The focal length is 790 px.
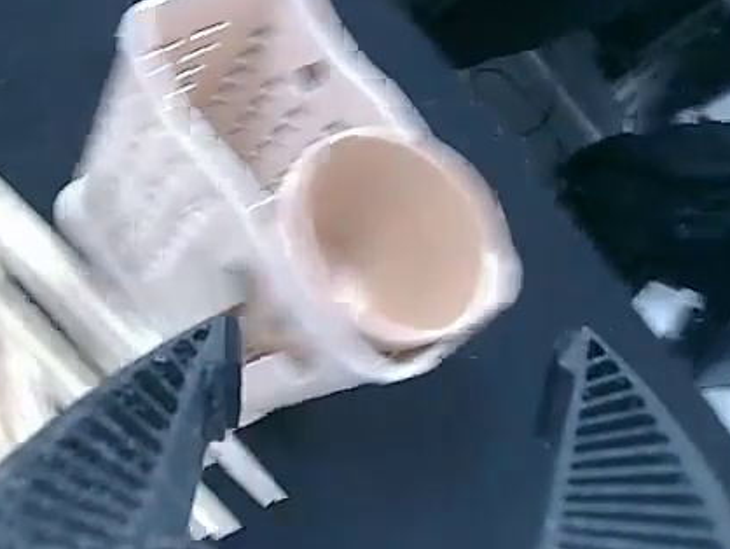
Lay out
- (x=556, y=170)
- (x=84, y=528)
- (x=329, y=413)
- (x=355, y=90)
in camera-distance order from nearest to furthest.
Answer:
(x=84, y=528) → (x=355, y=90) → (x=329, y=413) → (x=556, y=170)

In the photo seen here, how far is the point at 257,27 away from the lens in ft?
1.031

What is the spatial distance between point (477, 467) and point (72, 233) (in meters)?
0.239

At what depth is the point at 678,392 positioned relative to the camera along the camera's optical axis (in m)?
0.517

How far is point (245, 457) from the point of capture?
1.224ft

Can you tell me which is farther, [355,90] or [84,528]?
[355,90]

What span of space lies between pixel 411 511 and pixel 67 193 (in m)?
0.228

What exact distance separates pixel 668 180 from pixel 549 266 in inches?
33.88

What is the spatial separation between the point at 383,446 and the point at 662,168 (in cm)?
100.2

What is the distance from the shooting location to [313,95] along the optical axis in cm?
31.9

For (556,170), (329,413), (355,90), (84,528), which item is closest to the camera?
(84,528)

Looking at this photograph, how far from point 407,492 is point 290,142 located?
185 mm

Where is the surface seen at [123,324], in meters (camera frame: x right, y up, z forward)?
(-0.110, -0.023, 0.357)

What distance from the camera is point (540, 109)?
144.0 centimetres

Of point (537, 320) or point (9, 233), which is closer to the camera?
point (9, 233)

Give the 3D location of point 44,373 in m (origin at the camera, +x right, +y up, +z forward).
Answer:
(-0.137, -0.043, 0.335)

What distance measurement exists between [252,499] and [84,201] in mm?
156

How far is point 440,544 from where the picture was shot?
412 mm

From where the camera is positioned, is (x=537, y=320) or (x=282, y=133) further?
(x=537, y=320)

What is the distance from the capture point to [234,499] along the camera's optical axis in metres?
0.367

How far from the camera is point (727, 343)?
1192mm

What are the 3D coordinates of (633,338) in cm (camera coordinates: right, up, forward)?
(16.3, -3.8, 50.9)

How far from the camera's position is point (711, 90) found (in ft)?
4.962
